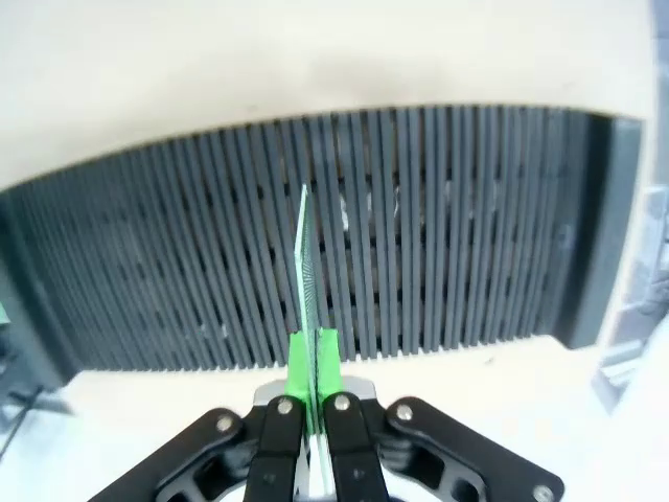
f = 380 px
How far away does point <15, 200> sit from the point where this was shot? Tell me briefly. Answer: Somewhere near 8.1 inches.
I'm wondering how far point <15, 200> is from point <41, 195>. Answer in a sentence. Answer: The distance is about 1.2 inches.
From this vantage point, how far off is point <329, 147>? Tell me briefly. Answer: About 8.0 inches from the camera.
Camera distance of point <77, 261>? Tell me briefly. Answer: Roughly 9.2 inches.
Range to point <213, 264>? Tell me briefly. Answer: Around 9.3 inches.
